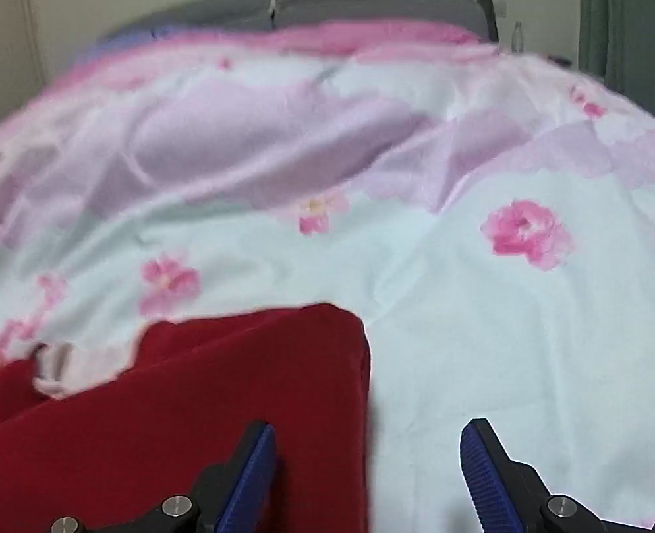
(1) Answer this for the image: the spot at (485, 209) closer to the camera than the spot at (173, 66)?
Solution: Yes
(2) camera to the spot at (88, 193) distance pls
Measure in cm.
Solution: 31.2cm
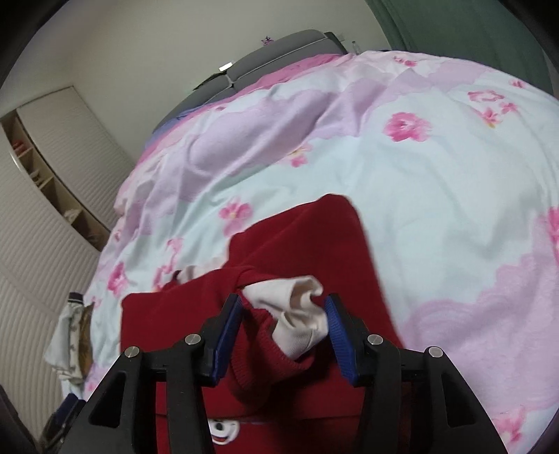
(3) Answer this for the image: the spot at (104, 220) closer to the camera than the spot at (167, 155)?
Solution: No
(4) camera to the spot at (226, 118) distance pls
Measure in cm.
Solution: 30.9cm
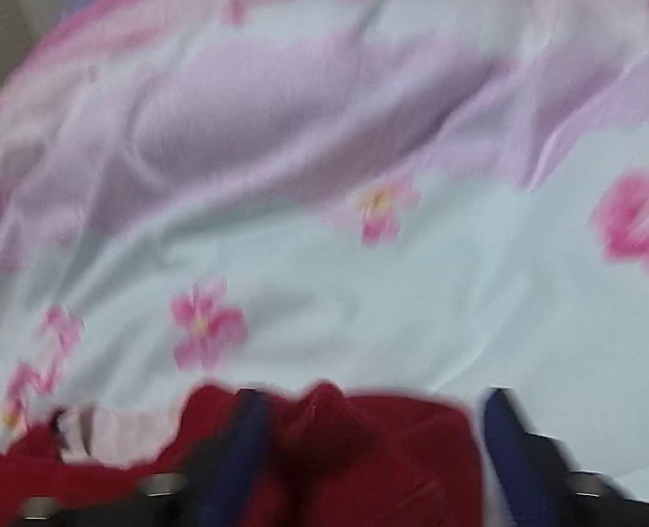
(5) Answer this for the image: the spot at (522, 442) closer to the camera than the spot at (36, 222)?
Solution: Yes
(6) camera to the spot at (54, 32) distance pls
Measure in cm.
Solution: 97.8cm
